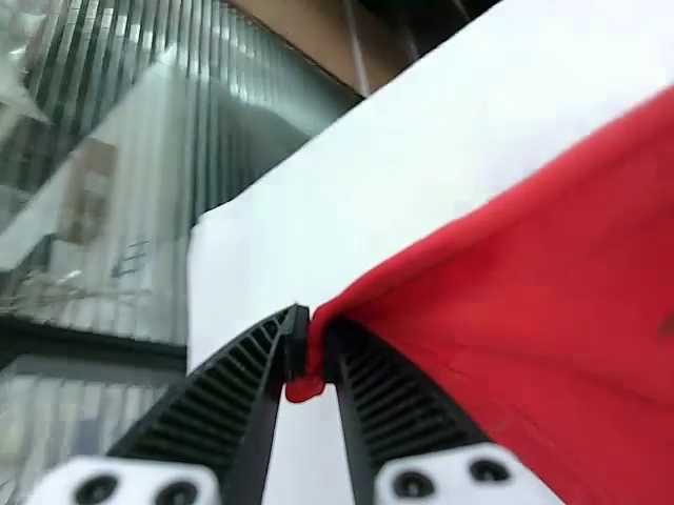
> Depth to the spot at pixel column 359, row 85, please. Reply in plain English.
In this image, the depth of the spot at pixel column 359, row 85 is roughly 139.5 cm.
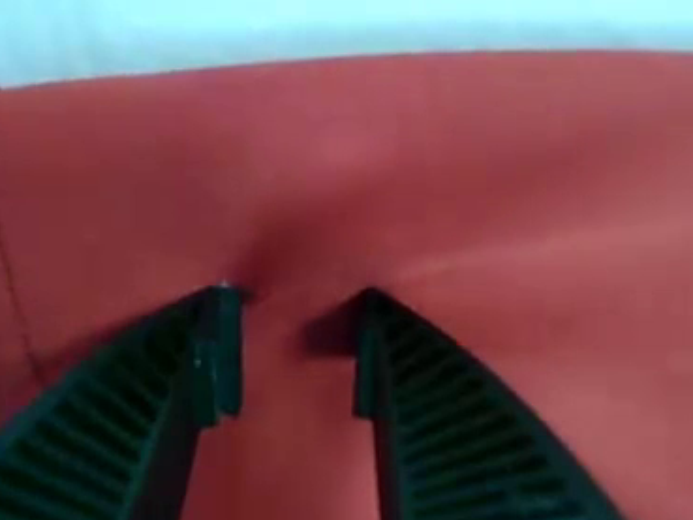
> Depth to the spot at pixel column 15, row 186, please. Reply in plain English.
In this image, the depth of the spot at pixel column 15, row 186 is roughly 11.9 cm.
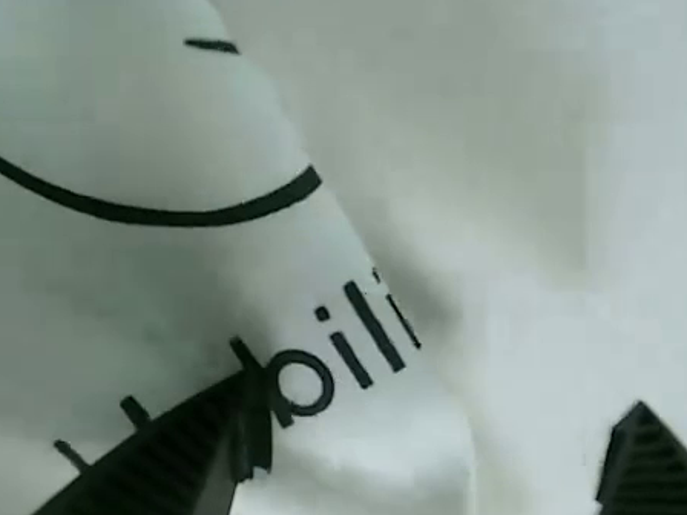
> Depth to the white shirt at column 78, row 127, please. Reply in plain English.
In this image, the depth of the white shirt at column 78, row 127 is roughly 12.1 cm.
